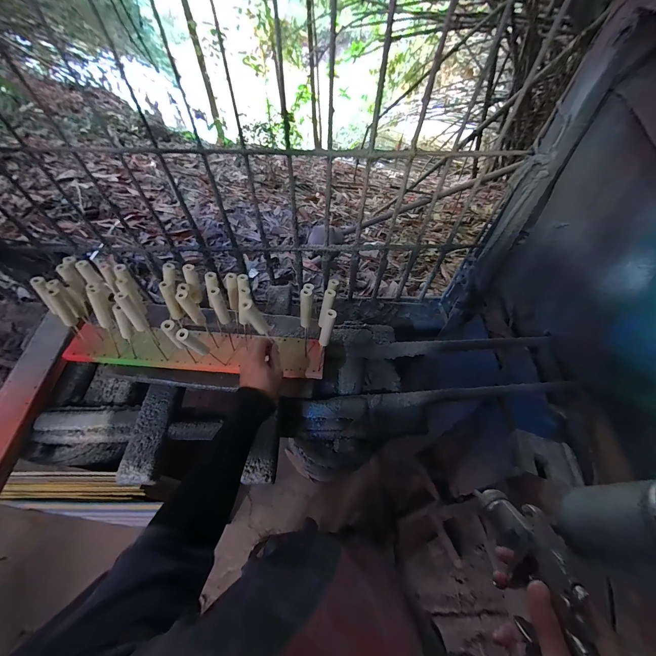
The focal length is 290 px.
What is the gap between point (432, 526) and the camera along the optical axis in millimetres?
1177

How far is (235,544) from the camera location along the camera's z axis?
3.964ft

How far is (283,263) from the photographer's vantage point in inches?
86.26

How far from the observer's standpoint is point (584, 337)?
66.5 centimetres

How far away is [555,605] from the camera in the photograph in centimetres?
24.6

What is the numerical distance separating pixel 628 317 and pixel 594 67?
0.49 meters

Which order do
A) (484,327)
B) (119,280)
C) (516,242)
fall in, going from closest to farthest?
(119,280), (516,242), (484,327)

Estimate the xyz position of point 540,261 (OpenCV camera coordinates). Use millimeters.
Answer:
(603, -189, 834)

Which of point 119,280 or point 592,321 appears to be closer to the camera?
point 119,280

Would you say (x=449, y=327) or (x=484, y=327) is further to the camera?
(x=449, y=327)

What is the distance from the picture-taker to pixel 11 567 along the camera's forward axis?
3.903ft

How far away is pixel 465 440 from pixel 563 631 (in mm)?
1020

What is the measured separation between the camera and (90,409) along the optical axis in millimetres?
705

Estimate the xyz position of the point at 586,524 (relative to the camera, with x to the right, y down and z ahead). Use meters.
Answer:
(0.231, 0.175, 0.263)

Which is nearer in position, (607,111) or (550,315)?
(607,111)

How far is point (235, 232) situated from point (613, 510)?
2794 millimetres

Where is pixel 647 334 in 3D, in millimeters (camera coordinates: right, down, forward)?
(559, 11, 515)

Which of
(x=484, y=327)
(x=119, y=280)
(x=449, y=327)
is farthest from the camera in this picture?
(x=449, y=327)

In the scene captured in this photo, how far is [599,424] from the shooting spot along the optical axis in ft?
2.02

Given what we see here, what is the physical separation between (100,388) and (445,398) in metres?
0.90

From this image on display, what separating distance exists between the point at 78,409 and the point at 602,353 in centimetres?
118.9

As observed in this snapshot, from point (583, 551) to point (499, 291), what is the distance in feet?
2.94

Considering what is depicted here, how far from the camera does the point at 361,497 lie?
127.6 centimetres
